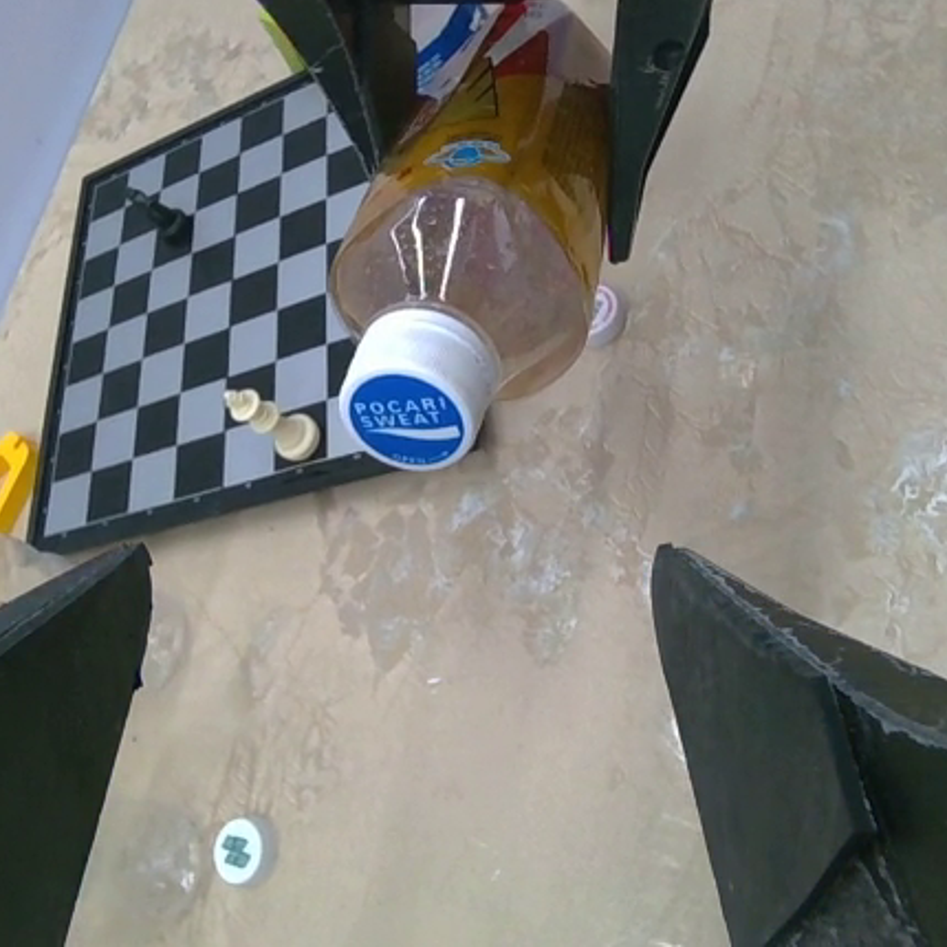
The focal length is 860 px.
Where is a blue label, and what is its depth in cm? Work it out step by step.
Location: (404, 419)
Edge pixels: (353, 394), (460, 447)
Size in the image = sqrt((460 - 353)**2 + (447 - 394)**2) = 119 px
True size ~ 2.4 cm
Depth = focal length * true size / size in the image = 860 * 2.4 / 119 = 17.3 cm
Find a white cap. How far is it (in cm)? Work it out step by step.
Location: (423, 375)
Edge pixels: (387, 461), (450, 315)
Size in the image = sqrt((450 - 387)**2 + (461 - 315)**2) = 159 px
True size ~ 3.4 cm
Depth = focal length * true size / size in the image = 860 * 3.4 / 159 = 18.4 cm
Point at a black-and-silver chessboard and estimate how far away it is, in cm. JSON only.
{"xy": [170, 324], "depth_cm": 55.8}
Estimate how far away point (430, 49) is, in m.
0.373
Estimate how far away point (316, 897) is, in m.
0.394
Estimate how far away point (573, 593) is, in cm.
39.3
